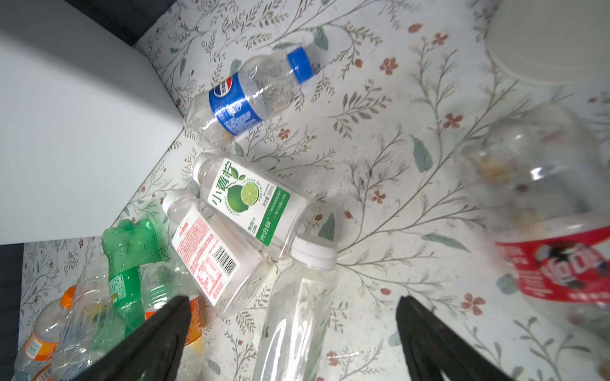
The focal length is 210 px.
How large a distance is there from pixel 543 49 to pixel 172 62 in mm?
458

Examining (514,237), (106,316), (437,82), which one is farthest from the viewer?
(106,316)

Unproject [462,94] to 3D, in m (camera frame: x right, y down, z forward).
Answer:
(0.146, -0.074, 0.185)

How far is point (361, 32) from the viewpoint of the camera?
0.232 m

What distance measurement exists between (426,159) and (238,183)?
18.1 centimetres

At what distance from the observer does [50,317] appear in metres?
0.344

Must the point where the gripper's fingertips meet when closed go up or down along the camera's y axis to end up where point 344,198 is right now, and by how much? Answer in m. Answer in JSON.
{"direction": "up", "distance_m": 0.039}

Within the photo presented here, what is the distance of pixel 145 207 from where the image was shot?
35.6 cm

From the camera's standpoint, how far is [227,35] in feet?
1.057

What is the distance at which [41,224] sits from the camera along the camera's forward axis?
30.4cm

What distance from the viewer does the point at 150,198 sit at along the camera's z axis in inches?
13.87

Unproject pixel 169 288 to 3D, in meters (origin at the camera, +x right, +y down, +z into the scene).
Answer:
(-0.141, 0.109, 0.243)

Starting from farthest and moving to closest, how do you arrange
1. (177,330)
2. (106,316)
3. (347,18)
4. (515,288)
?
(106,316), (347,18), (515,288), (177,330)

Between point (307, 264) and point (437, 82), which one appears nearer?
point (307, 264)

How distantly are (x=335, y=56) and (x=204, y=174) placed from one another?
19.6cm

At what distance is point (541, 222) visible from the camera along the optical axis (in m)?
0.115

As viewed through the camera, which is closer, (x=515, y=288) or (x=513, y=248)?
(x=513, y=248)

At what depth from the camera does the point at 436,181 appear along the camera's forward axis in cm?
18.5

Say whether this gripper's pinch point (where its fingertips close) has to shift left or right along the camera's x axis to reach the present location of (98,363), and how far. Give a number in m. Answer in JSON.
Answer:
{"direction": "left", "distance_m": 0.054}

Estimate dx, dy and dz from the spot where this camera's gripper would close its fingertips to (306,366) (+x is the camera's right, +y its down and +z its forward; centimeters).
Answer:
(1.1, 8.0, 7.0)

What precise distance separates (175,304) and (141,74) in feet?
1.211

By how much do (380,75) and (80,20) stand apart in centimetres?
40.9

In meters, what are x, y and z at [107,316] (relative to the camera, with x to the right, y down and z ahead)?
(-0.232, 0.153, 0.266)

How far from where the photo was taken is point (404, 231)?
19.1 cm

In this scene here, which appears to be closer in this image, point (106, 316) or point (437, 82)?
point (437, 82)

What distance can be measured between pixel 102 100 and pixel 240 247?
22.3cm

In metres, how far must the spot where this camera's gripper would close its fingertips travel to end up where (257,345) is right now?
0.189
